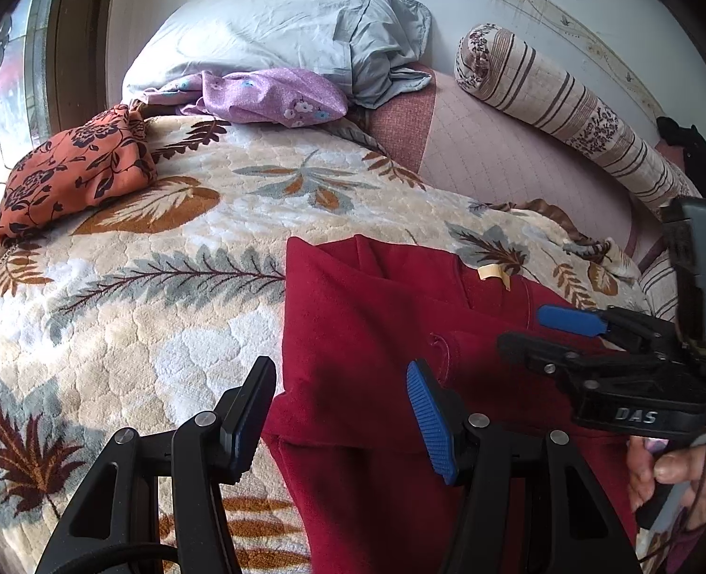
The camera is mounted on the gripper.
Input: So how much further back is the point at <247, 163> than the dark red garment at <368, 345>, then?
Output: About 17.0 cm.
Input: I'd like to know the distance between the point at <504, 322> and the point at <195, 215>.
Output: Roughly 31.7 cm.
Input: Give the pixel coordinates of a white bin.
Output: I can't find the white bin in this picture.
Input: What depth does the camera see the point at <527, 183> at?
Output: Looks like 46.3 cm.
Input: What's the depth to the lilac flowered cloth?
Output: That's 32.6 cm.
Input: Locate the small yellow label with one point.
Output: <492, 272>
